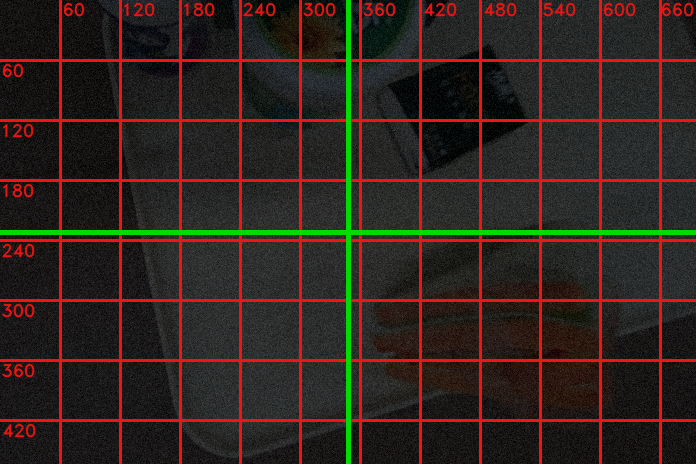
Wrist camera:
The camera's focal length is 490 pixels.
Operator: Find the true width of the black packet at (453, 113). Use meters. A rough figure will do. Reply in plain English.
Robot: The black packet at (453, 113) has a width of 0.05 metres.
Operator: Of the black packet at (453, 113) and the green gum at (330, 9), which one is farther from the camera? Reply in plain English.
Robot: Of the green gum at (330, 9) and the black packet at (453, 113), the more remote from the camera is the black packet.
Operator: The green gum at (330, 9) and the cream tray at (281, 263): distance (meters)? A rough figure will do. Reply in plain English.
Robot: Taking depth into account, the green gum at (330, 9) and the cream tray at (281, 263) are 0.17 metres apart.
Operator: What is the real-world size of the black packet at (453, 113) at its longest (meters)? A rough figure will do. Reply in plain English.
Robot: The object referred to as the black packet at (453, 113) is roughly 0.07 metres long.
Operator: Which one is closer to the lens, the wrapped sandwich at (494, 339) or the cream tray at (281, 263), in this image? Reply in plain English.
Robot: Between the wrapped sandwich at (494, 339) and the cream tray at (281, 263), the one closer to the camera is the wrapped sandwich.
